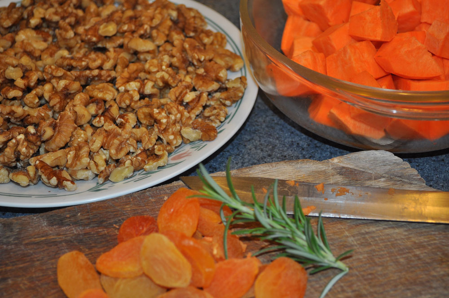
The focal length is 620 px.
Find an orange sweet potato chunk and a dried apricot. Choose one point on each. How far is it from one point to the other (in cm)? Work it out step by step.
Orange sweet potato chunk: pixel (407, 59), depth ≈ 46.8 cm
Dried apricot: pixel (195, 258), depth ≈ 38.3 cm
Offset in the image plane ≈ 20.7 cm
Depth offset = 46.8 - 38.3 = 8.5 cm
Total distance = sqrt(offset in the image plane^2 + depth offset^2) = sqrt(20.7^2 + 8.5^2) = 22.4 cm
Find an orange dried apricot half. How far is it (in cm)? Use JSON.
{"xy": [165, 262], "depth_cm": 37.6}
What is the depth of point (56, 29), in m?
0.61
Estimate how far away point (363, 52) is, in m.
0.48
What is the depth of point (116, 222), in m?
0.44
